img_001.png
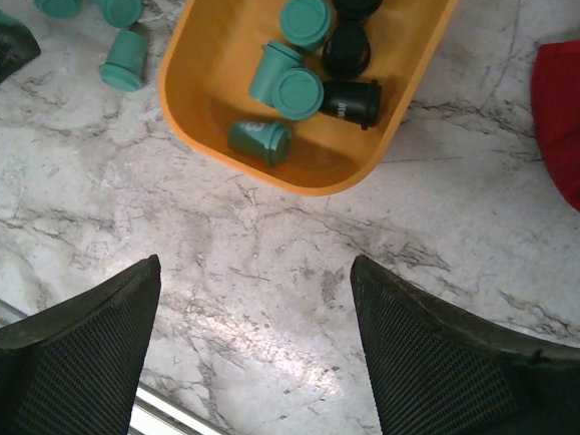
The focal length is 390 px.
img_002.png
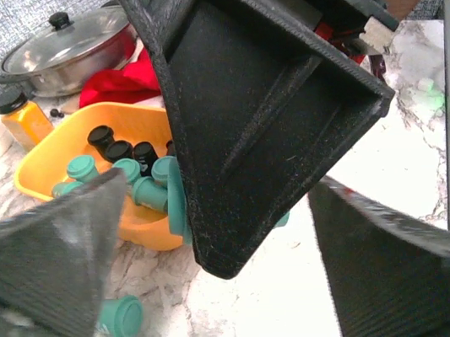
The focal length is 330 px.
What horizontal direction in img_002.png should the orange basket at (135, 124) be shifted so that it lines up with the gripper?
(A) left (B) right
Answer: B
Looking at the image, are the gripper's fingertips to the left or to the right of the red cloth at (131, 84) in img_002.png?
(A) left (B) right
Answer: B
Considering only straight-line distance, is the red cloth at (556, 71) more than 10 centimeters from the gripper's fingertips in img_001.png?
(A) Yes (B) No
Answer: A
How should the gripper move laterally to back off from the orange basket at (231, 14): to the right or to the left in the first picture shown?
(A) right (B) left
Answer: A
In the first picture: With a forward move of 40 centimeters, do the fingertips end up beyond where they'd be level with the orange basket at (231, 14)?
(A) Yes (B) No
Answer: A
